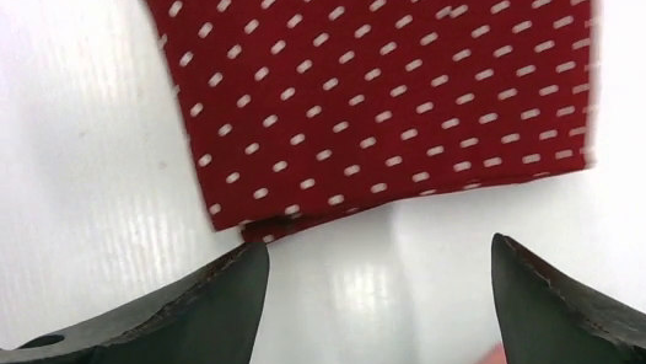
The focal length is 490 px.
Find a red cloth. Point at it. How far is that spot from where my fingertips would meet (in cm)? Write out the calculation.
Where the fingertips would meet: pixel (378, 249), depth ≈ 14.9 cm
Red cloth: pixel (375, 47), depth ≈ 19.9 cm
Ahead = object depth - fingertip depth = 19.9 - 14.9 = 5.0 cm
Right of the fingertips ≈ -0.3 cm
Down from the fingertips ≈ -7.6 cm
Total distance = sqrt(ahead^2 + right^2 + down^2) = sqrt(5.0^2 + (-0.3)^2 + (-7.6)^2) = 9.1 cm
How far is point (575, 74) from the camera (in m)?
0.21
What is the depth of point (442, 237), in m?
0.23
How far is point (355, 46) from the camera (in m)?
0.20
